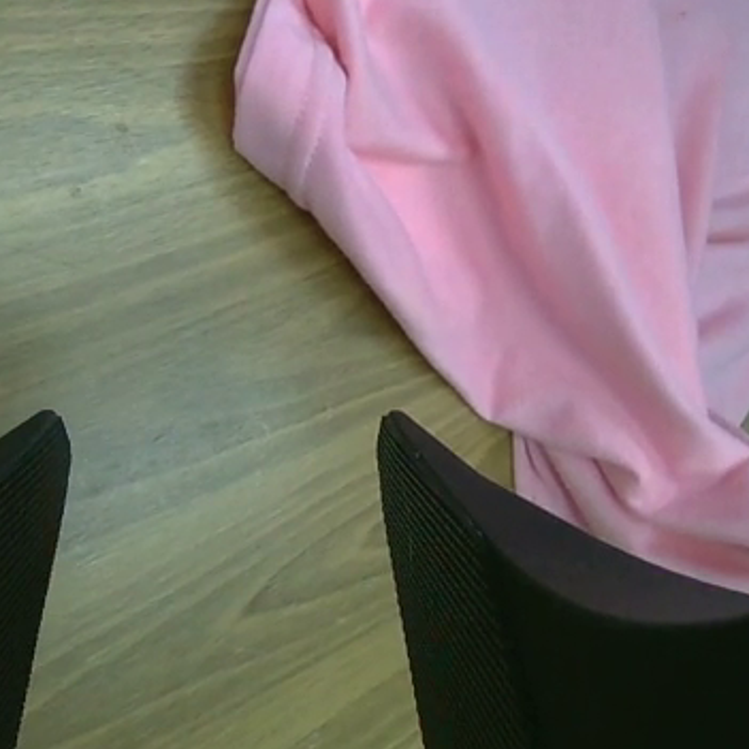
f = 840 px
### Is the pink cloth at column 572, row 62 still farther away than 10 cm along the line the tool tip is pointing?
Yes.

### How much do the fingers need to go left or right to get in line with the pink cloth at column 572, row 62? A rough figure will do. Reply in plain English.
Measured left/right from the fingertips, the pink cloth at column 572, row 62 sits 12 cm right.

